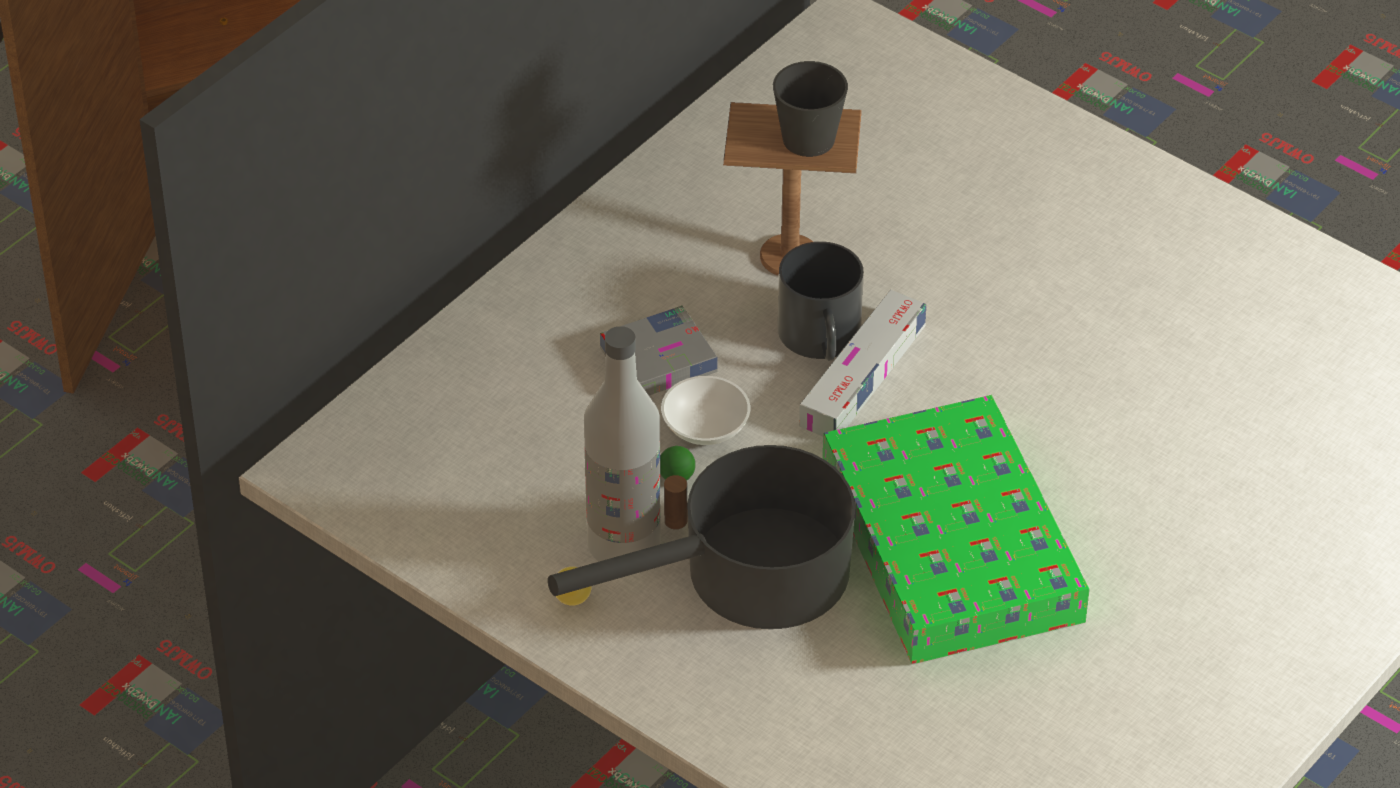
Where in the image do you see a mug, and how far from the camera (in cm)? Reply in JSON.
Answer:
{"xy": [819, 299], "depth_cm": 410.0}

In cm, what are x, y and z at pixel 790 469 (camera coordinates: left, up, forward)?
(-9.3, -7.8, 396.2)

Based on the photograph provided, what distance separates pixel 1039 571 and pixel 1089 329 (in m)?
0.410

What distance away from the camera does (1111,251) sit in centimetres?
428.0

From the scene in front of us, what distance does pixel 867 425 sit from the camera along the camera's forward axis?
4.020m

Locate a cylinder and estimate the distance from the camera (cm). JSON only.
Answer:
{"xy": [675, 502], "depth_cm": 396.1}

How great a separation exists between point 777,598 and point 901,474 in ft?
0.690

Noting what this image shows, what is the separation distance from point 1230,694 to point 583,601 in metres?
0.658

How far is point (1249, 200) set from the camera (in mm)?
4337

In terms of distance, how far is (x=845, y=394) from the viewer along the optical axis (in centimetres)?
407.7

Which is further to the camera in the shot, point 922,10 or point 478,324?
point 922,10

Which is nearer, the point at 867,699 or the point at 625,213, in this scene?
the point at 867,699

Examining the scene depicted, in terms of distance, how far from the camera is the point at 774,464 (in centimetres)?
396.0

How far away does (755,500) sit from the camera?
13.112 feet

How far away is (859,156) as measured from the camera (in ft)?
14.391

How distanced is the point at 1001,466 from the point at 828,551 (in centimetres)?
24.3

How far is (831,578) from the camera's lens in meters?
3.879

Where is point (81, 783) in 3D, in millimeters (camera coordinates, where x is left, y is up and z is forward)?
(759, -478, 4718)

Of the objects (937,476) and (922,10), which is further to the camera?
(922,10)
